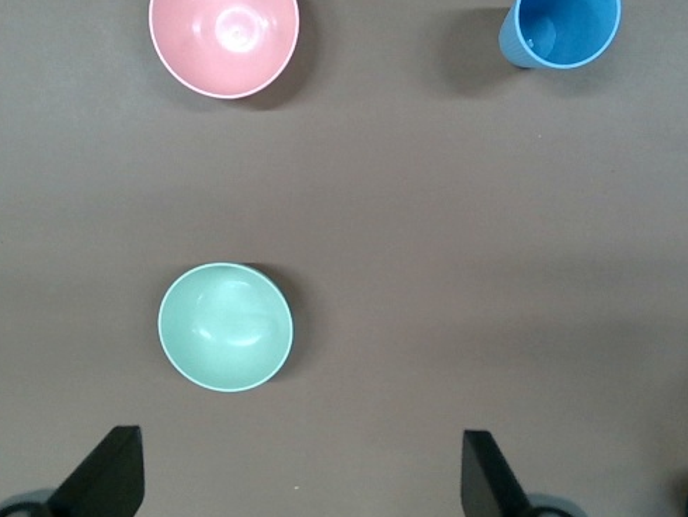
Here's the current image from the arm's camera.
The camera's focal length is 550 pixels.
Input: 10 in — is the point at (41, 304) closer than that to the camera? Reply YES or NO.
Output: NO
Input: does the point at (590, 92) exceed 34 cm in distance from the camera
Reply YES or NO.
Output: YES
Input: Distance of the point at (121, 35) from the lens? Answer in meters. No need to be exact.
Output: approximately 0.53 m
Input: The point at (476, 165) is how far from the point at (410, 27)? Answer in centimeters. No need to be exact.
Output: approximately 15 cm
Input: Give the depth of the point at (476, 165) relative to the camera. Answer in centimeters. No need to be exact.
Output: approximately 55 cm
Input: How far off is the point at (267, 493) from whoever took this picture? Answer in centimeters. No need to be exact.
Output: approximately 64 cm
